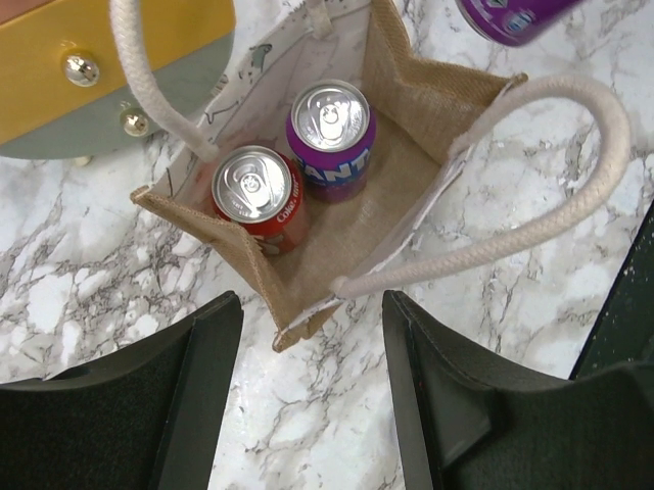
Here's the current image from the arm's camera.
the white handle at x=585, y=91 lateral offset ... Right: 4 inches.
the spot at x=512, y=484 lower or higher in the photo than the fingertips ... Lower.
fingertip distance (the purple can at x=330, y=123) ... 6 inches.
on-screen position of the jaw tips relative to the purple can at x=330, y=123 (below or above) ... Below.
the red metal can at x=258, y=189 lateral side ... Left.
